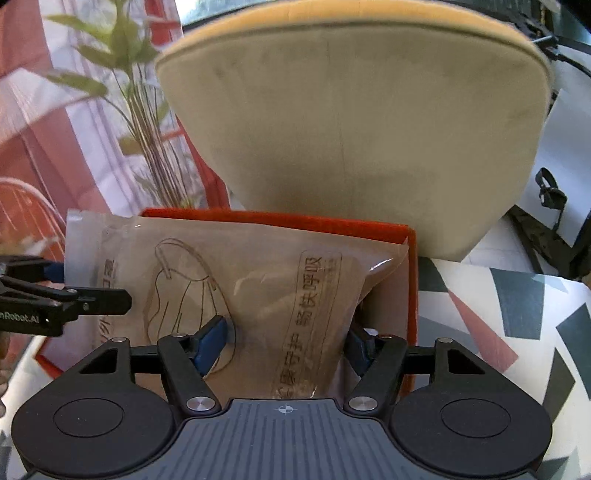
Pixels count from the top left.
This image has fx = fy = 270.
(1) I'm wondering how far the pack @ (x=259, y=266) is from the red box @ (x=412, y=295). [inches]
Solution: About 4.2 inches
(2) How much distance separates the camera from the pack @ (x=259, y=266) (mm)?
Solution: About 153 millimetres
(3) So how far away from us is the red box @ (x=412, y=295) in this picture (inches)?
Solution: About 6.9 inches
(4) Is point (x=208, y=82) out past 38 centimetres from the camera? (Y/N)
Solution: N
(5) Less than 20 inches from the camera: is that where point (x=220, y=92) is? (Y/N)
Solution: Y
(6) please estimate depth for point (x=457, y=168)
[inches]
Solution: About 8.9 inches
